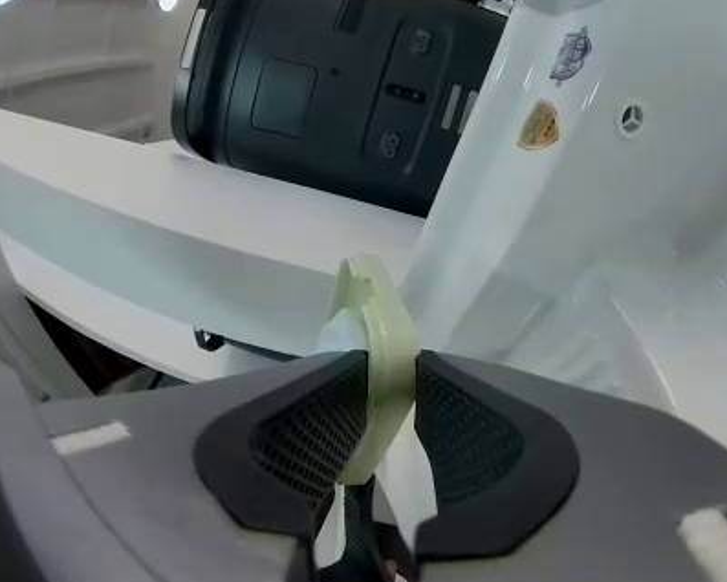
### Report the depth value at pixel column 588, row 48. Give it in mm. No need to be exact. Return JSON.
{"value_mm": 95}

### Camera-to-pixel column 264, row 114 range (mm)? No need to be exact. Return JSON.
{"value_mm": 499}

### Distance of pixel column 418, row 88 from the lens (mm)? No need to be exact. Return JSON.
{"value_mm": 453}

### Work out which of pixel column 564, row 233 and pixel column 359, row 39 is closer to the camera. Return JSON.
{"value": "pixel column 564, row 233"}

